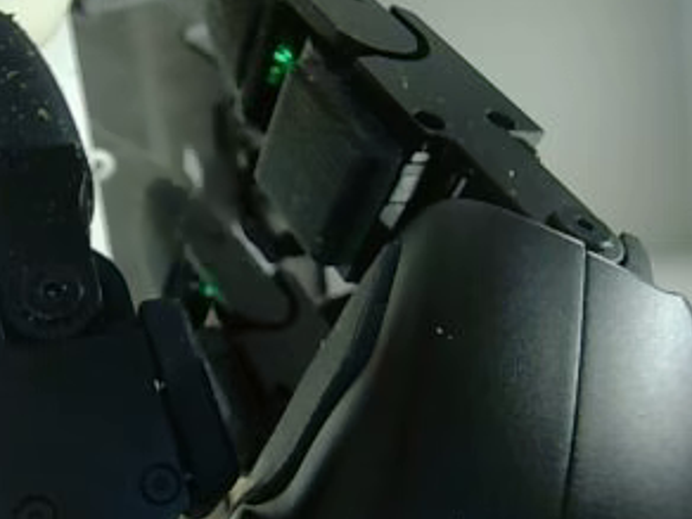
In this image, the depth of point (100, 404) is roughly 7.4 centimetres.
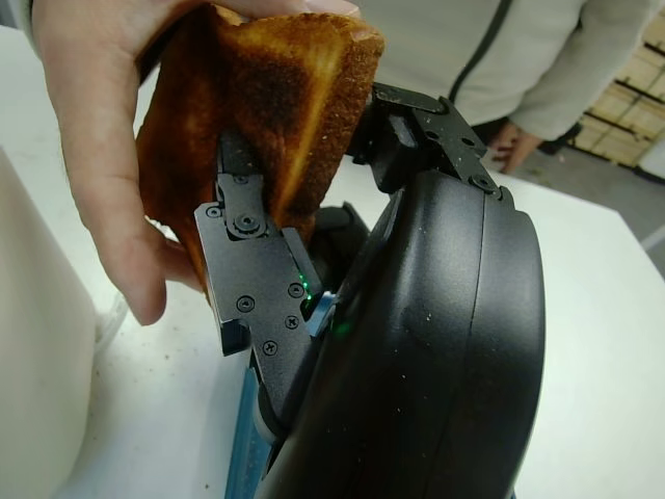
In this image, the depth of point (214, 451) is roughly 16.9 centimetres.
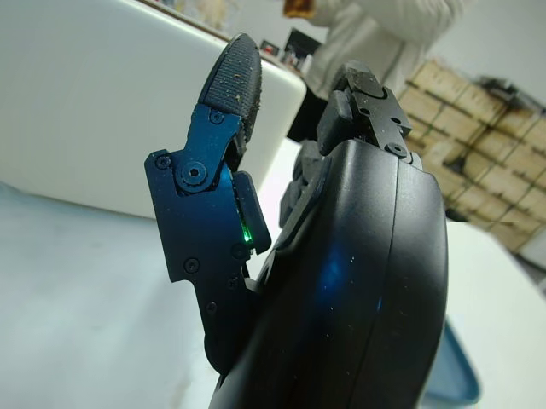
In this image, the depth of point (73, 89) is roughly 16.5 centimetres.
